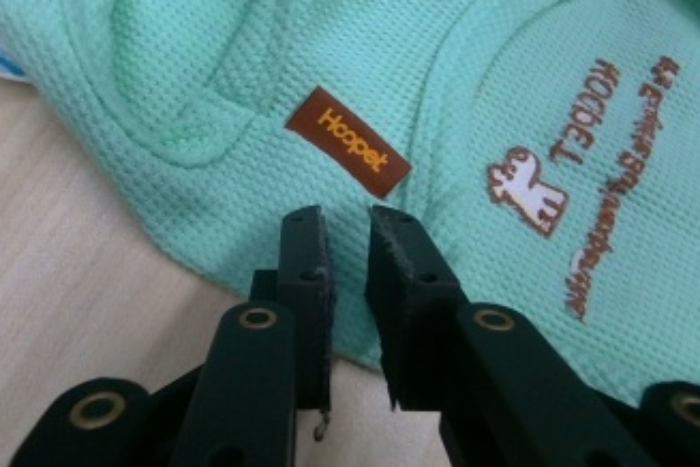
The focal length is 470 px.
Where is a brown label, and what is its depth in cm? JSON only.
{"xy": [324, 121], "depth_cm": 10.1}
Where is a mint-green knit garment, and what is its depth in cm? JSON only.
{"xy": [553, 76], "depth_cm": 13.2}
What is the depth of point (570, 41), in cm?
14.0
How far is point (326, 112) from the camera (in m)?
0.101
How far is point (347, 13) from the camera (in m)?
0.115
